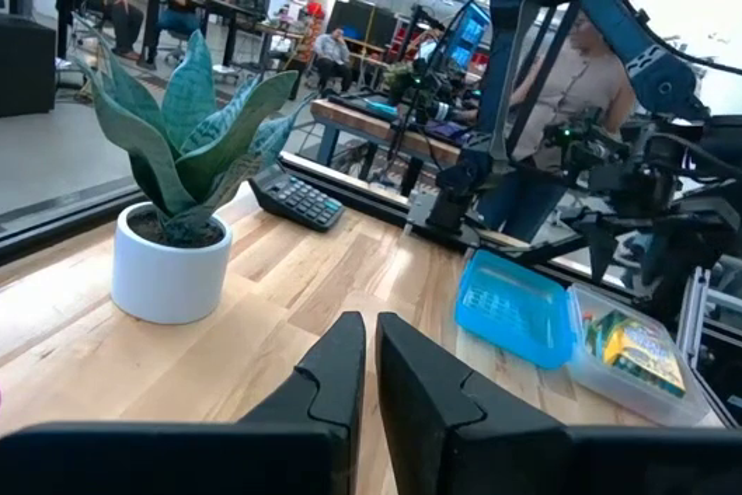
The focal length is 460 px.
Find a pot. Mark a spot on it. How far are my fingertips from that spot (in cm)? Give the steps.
Where the fingertips would meet: at (377, 336), depth ≈ 11.0 cm
Pot: at (169, 278), depth ≈ 37.3 cm
Forward = object depth - fingertip depth = 37.3 - 11.0 = 26.3 cm
Right of the fingertips ≈ -14.7 cm
Down from the fingertips ≈ -0.2 cm
Straight-line distance = sqrt(forward^2 + right^2 + down^2) = sqrt(26.3^2 + (-14.7)^2 + (-0.2)^2) = 30.1 cm
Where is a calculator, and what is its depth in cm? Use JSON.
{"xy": [291, 198], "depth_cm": 68.8}
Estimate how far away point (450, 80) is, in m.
1.771
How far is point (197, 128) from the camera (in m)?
0.366
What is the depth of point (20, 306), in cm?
36.0
